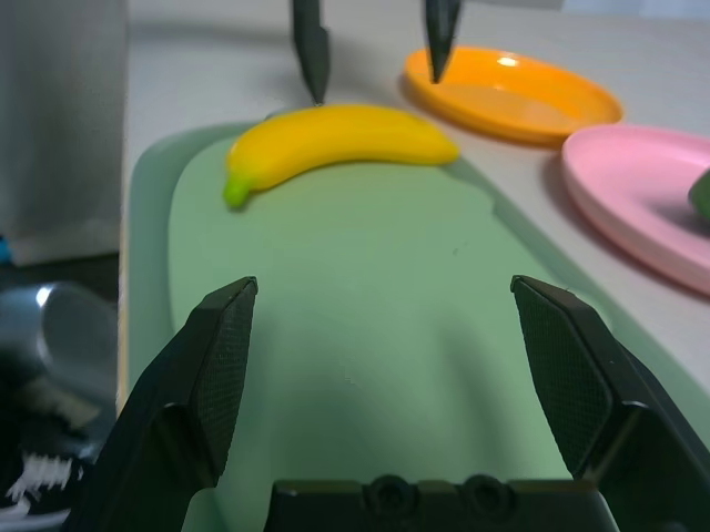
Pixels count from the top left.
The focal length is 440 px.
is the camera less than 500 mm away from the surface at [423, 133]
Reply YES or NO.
YES
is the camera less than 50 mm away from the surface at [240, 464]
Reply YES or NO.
NO
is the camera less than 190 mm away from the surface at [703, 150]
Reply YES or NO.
NO
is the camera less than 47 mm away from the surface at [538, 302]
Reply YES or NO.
NO
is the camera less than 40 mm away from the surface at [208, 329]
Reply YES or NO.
NO
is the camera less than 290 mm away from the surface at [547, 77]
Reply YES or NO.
NO
